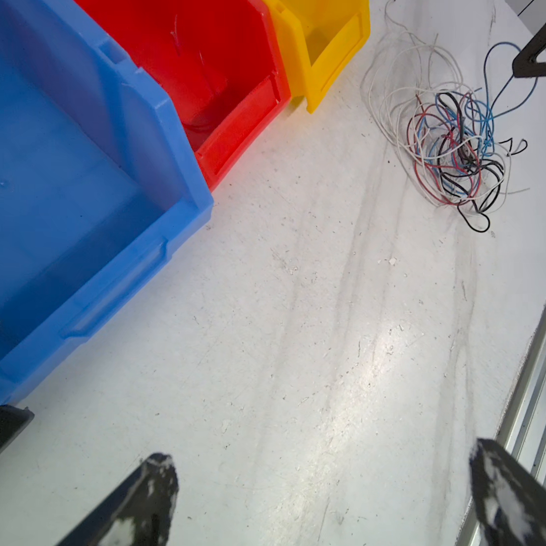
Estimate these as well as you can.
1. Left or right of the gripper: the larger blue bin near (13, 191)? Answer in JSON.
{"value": "left"}
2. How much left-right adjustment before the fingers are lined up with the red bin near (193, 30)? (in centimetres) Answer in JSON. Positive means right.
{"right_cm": -9.0}
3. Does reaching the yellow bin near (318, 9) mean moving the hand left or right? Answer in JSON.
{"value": "right"}
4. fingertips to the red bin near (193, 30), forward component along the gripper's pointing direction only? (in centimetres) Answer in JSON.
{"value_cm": 26.7}
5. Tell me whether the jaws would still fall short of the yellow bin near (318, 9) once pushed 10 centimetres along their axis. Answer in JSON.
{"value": true}
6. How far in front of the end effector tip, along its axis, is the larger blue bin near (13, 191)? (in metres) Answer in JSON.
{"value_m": 0.160}
